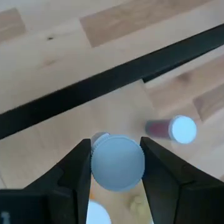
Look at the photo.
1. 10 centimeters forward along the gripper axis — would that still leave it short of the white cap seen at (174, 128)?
No
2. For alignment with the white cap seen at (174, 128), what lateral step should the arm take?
Right: 68 millimeters
